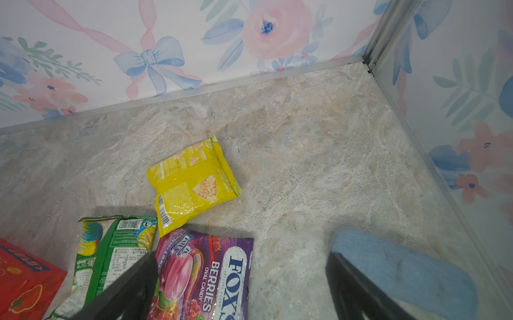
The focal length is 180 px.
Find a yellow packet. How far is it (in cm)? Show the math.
Position in the image: (193, 181)
Opposite edges: (155, 202), (228, 164)
Apparent size = √((228 − 155)² + (202 − 164)²) = 82 px
Actual size ≈ 13.4 cm
Depth = focal length × actual size / apparent size = 180 × 13.4 / 82 = 29.4 cm
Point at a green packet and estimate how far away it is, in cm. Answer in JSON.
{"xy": [116, 238], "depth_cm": 28.1}
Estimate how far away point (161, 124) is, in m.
0.402
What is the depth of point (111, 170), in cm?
37.0
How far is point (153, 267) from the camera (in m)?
0.080
